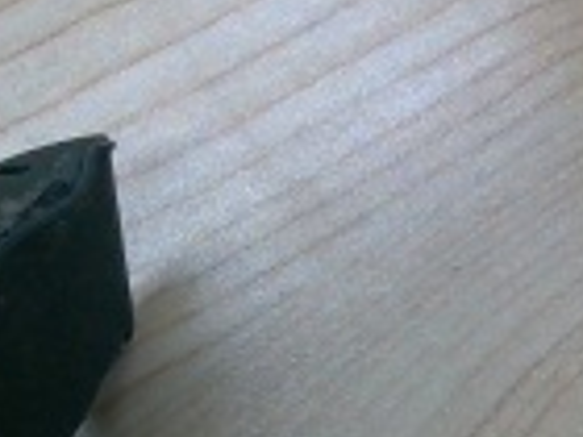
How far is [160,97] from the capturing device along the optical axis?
0.115m

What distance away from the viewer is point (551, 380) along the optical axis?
0.311 feet

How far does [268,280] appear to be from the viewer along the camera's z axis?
0.340 ft

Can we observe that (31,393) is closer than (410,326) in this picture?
Yes

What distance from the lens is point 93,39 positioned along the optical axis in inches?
4.72

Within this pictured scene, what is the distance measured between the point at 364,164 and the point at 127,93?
3.1cm

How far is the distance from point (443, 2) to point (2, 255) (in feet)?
0.222

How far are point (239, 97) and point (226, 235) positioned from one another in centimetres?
1.8

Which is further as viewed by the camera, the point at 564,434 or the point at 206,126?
the point at 206,126

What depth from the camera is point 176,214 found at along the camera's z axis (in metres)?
0.108

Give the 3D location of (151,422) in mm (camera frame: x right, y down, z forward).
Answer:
(-14, 22, 99)

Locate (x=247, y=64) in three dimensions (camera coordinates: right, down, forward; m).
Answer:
(-0.005, -0.019, 0.116)

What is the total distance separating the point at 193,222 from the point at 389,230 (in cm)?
2.3

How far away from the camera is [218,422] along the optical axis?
9.8cm

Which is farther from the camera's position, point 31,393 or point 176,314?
point 176,314

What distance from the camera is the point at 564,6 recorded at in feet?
0.375

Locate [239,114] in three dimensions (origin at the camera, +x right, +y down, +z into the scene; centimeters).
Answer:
(-0.6, -1.3, 11.3)

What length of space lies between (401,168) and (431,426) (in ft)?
0.101

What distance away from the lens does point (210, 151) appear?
0.111 m

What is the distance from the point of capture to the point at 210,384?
0.100 m

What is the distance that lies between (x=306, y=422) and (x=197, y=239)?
0.025 m
